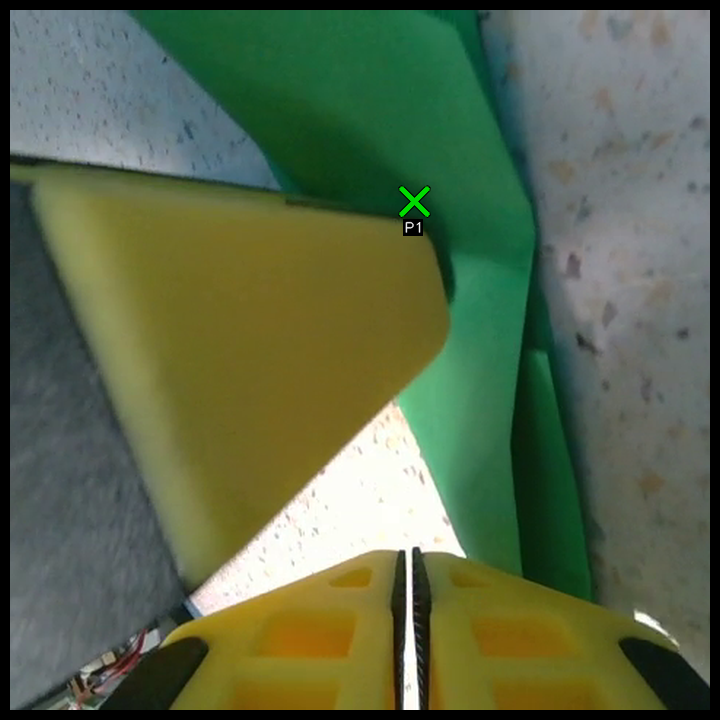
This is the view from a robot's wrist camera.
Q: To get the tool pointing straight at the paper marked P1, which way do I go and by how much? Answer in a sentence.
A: To line the gripper up with the paper marked P1, it should move 0 cm right and 6 cm up.
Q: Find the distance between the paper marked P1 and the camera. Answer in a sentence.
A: The paper marked P1 lies at roughly 8 cm from the camera.
